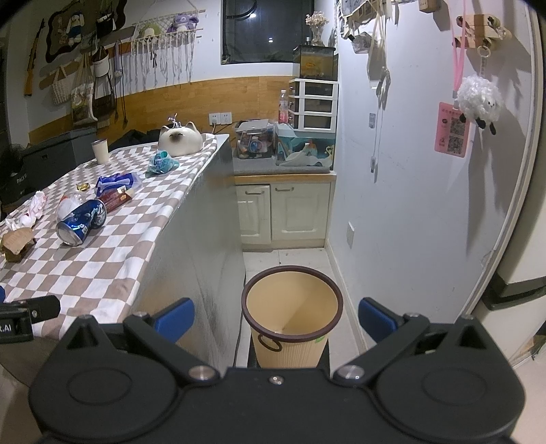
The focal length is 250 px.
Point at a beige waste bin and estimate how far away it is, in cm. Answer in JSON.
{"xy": [292, 312], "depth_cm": 78.7}
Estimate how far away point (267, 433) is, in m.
0.037
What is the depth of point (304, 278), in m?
0.710
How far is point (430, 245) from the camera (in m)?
0.553
